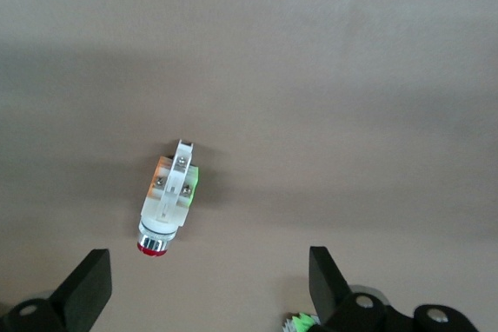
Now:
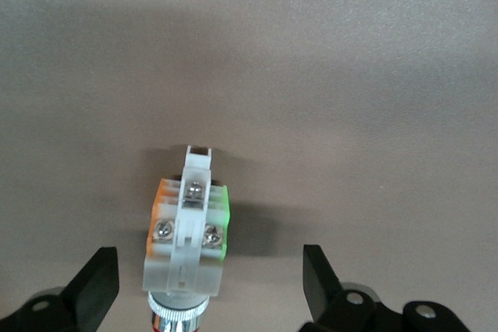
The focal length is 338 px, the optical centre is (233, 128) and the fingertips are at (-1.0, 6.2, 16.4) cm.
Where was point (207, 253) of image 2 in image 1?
[181, 199]
